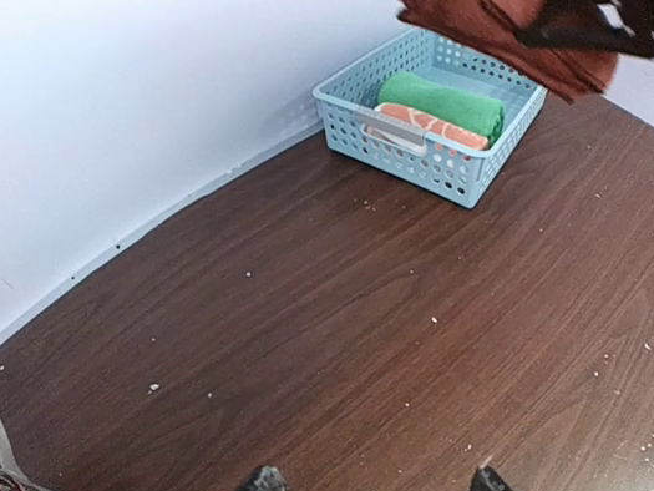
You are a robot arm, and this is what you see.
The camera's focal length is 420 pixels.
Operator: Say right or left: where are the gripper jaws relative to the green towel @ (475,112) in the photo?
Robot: left
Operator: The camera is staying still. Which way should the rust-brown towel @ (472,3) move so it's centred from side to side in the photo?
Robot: left
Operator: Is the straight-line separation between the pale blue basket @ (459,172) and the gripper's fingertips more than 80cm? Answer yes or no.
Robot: no
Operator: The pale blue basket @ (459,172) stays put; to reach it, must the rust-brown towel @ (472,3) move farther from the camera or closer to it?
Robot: farther
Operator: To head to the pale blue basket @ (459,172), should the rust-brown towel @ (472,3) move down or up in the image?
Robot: down
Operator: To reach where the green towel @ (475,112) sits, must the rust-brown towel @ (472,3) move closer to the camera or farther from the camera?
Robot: farther
